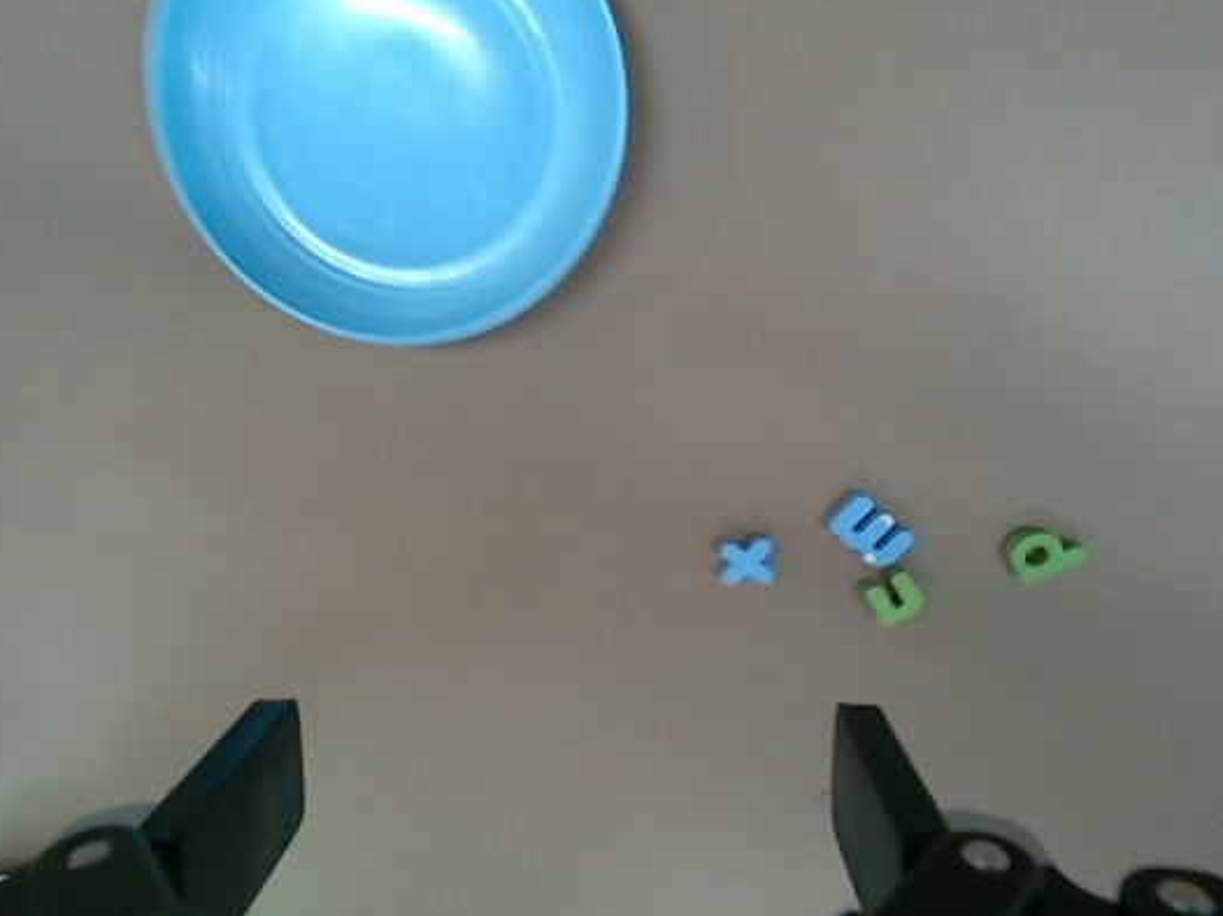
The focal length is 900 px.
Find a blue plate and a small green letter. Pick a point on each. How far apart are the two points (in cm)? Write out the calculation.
Blue plate: pixel (387, 77), depth: about 38.2 cm
Small green letter: pixel (1038, 554), depth: about 43.6 cm
Difference in the image plane: about 36.9 cm
Depth difference = 43.6 - 38.2 = 5.4 cm
Total distance = sqrt(difference in the image plane^2 + depth difference^2) = sqrt(36.9^2 + 5.4^2) = 37.3 cm
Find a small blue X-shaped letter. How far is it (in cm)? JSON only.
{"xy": [747, 556], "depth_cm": 44.1}
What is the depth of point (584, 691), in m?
0.48
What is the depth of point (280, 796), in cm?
14.3
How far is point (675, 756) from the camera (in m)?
0.49
